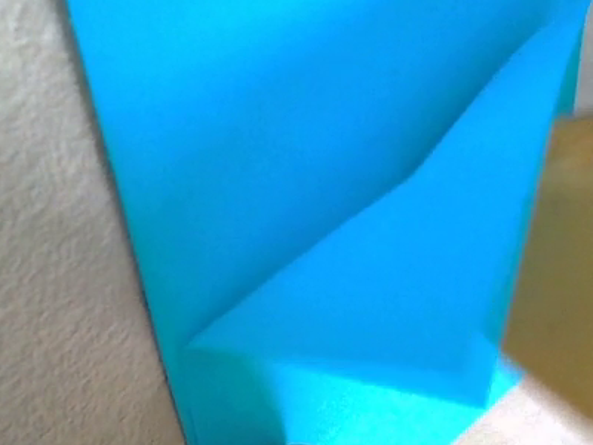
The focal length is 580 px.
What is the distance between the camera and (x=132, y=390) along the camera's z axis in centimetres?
6.8

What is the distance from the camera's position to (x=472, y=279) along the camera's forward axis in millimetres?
83

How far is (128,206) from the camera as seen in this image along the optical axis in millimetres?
60

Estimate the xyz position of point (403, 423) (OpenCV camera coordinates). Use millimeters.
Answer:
(21, 39, 112)

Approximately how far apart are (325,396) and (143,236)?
45mm

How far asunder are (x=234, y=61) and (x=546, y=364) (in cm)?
5.4

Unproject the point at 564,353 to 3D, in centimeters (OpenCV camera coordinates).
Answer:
(3.4, 1.7, 7.3)

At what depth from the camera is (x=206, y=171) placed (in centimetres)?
6.6

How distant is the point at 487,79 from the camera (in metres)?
0.10

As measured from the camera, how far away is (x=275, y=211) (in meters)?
0.07

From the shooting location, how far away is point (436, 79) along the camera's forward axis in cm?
8.9

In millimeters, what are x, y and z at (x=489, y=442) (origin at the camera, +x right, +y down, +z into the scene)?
(51, 58, 149)

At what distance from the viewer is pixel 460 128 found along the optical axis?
0.313 ft

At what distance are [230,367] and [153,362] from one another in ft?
0.04

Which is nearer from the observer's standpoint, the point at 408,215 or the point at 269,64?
the point at 269,64

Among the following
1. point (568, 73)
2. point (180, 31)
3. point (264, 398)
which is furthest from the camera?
point (568, 73)

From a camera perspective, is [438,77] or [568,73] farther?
[568,73]

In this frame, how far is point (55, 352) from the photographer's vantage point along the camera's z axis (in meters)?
0.06

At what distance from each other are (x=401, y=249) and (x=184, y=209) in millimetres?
36

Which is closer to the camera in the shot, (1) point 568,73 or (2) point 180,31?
(2) point 180,31

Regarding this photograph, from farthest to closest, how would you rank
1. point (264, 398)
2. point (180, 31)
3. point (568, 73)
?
point (568, 73), point (264, 398), point (180, 31)

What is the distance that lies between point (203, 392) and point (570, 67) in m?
0.09

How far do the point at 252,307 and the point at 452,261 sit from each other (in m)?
0.03
